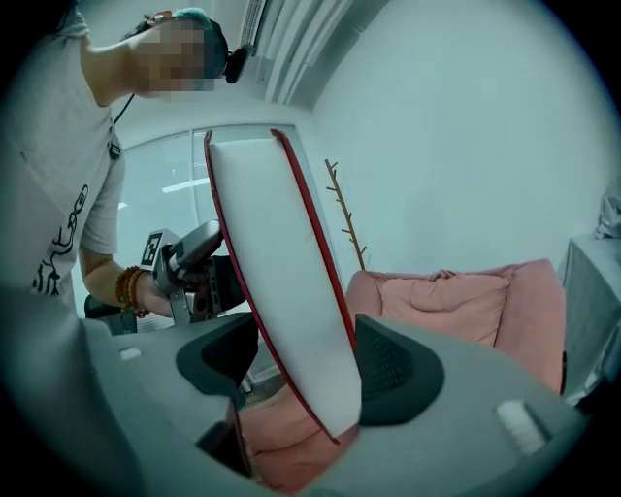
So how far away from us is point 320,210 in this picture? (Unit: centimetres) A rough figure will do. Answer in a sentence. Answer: From the lens, point 320,210 is about 136 centimeters away.
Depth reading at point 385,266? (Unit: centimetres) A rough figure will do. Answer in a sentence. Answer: Point 385,266 has a depth from the camera of 117 centimeters.
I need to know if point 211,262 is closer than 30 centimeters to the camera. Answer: yes
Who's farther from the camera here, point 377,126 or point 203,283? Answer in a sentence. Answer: Measured from the camera, the farther of point 377,126 and point 203,283 is point 377,126.
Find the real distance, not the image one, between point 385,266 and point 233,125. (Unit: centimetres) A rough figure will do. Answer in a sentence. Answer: The Euclidean distance from point 385,266 to point 233,125 measures 193 centimeters.
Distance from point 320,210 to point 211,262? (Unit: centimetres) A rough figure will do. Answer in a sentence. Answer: Going straight from point 211,262 to point 320,210 covers 125 centimeters.
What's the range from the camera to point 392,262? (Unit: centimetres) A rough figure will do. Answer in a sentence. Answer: The range from the camera to point 392,262 is 110 centimeters.
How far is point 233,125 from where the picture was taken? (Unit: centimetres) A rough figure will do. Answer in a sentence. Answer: Point 233,125 is at a depth of 108 centimeters.
